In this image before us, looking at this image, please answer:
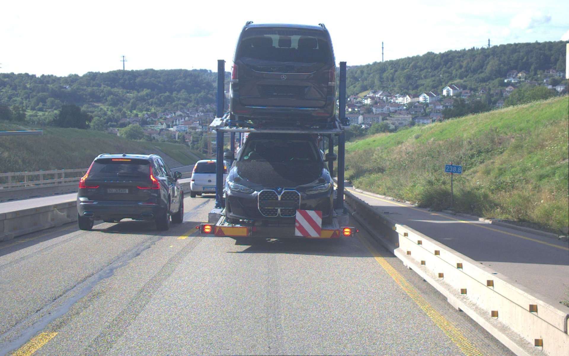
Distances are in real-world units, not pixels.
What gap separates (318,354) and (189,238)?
38.4 feet

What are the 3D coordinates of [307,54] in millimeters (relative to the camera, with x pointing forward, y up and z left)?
(16840, 1980, -419)

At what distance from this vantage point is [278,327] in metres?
9.25

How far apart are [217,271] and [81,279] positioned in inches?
80.0

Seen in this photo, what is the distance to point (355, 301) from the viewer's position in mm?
10973

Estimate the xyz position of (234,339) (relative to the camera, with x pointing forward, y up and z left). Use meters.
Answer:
(8.64, -1.39, 0.41)

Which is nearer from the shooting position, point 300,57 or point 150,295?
point 150,295

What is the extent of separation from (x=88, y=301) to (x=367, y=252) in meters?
6.91

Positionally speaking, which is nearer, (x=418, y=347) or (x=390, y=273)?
(x=418, y=347)

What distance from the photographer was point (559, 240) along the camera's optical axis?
19.8 meters

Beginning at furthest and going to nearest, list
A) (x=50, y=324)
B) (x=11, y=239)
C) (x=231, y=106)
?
(x=231, y=106), (x=11, y=239), (x=50, y=324)

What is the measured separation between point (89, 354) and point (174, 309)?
240 centimetres

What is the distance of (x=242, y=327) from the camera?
916 centimetres

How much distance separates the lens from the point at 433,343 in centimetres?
850

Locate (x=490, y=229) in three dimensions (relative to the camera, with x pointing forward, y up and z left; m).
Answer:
(23.07, -1.24, -4.73)

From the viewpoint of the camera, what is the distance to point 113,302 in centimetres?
1069

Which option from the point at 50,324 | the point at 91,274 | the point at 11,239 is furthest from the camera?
the point at 11,239

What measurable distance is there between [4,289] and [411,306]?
15.3ft

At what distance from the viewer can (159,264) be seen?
47.8 ft

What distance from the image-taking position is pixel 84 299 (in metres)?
10.7

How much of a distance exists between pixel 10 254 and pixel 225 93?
225 inches

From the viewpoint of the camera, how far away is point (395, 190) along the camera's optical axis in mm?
44135
